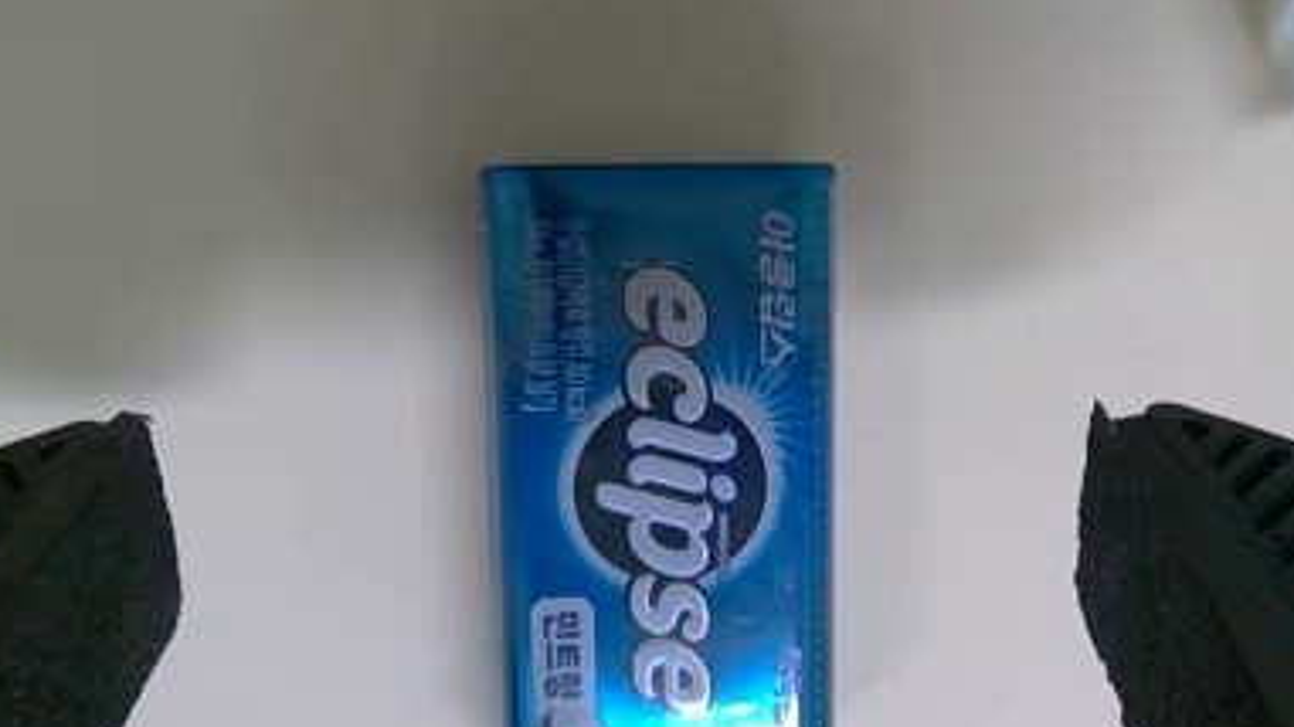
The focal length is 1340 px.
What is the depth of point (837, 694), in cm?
18.4
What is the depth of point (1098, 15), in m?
0.174
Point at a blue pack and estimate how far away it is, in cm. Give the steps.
Location: (663, 297)
Edge pixels: (497, 504), (827, 504)
Size in the image = 827 - 497 = 330 px
Physical size: about 3.9 cm
Depth = focal length * physical size / size in the image = 1340 * 3.9 / 330 = 15.8 cm
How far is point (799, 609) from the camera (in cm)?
16.0
